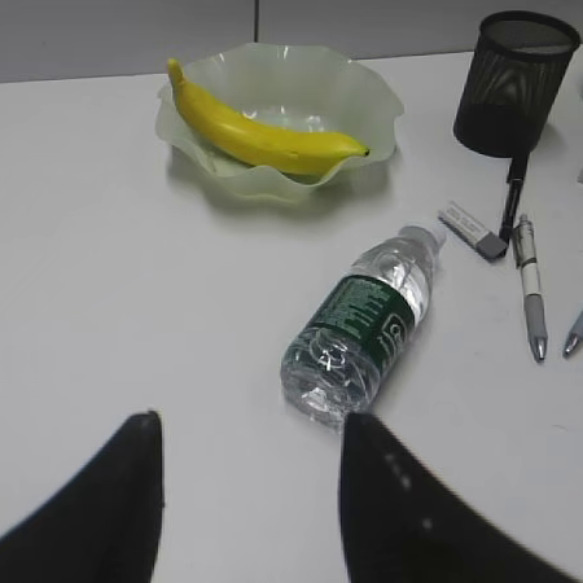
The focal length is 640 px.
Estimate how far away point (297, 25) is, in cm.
68.5
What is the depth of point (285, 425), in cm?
40.3
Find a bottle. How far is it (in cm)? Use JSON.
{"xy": [337, 362], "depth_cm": 37.0}
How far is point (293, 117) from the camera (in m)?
0.635
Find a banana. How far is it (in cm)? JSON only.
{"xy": [257, 143], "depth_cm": 55.3}
